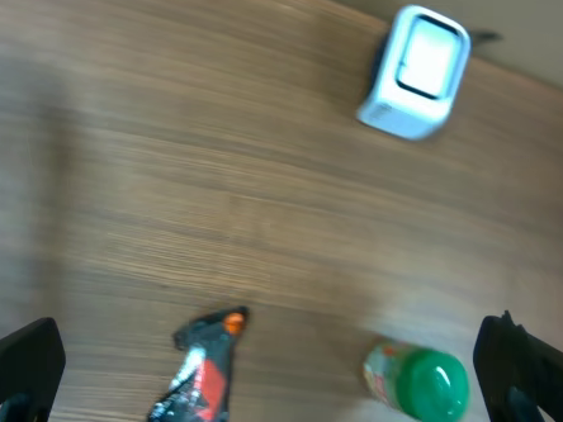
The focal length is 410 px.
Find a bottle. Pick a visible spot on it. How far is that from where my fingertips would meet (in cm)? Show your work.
Where the fingertips would meet: pixel (266, 340), depth ≈ 9.5 cm
Bottle: pixel (415, 375), depth ≈ 36.7 cm
Forward = object depth - fingertip depth = 36.7 - 9.5 = 27.2 cm
Right of the fingertips ≈ 13.0 cm
Down from the fingertips ≈ 12.9 cm
Straight-line distance = √(forward² + right² + down²) = √(27.2² + 13.0² + 12.9²) = 32.8 cm
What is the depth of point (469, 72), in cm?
57.4
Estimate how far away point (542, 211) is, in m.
0.562
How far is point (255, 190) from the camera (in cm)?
44.6
